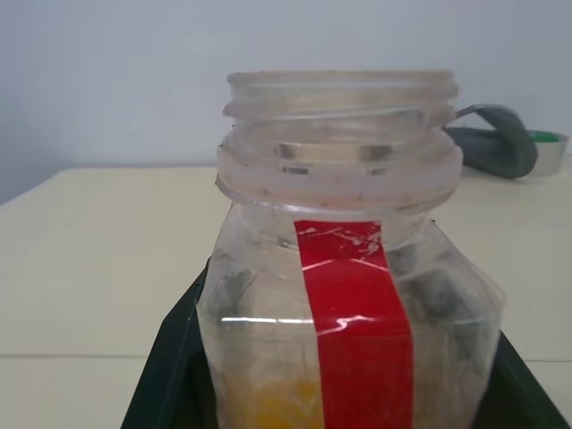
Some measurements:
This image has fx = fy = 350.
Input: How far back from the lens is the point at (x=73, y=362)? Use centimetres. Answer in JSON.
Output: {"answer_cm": 22.6}
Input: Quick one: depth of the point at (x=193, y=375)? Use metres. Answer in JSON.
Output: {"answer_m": 0.061}
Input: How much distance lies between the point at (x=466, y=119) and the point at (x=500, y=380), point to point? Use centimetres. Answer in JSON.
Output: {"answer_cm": 43.8}
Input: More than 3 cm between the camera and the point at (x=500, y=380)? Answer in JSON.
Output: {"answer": true}
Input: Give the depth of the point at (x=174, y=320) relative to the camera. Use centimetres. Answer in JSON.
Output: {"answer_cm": 7.1}
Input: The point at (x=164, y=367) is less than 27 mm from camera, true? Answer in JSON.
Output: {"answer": false}
